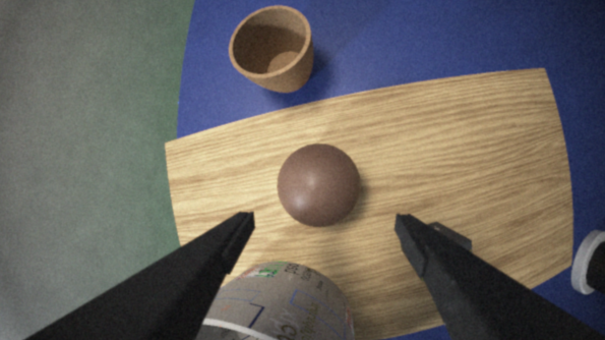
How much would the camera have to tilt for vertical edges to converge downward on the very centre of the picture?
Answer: approximately 11°
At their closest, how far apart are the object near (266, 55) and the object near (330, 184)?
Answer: approximately 2.1 inches
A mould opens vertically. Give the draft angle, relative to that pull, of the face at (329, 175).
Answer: approximately 65°
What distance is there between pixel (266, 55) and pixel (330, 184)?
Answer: approximately 6.0 inches
